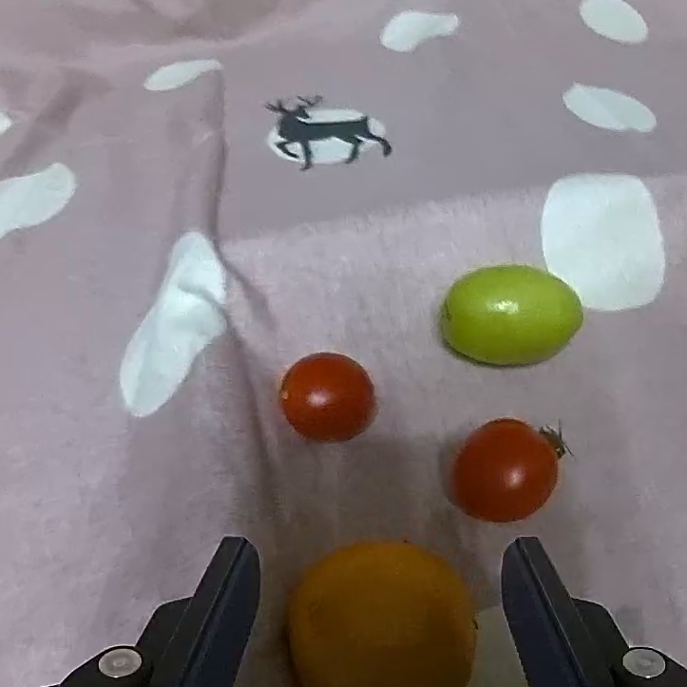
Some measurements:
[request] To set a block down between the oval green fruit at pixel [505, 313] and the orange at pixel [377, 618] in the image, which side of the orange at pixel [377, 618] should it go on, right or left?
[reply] Right.
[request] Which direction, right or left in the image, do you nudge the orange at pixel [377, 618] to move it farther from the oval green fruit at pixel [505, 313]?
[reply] Left.
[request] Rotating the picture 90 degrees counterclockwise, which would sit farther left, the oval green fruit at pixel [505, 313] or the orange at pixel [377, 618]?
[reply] The oval green fruit.
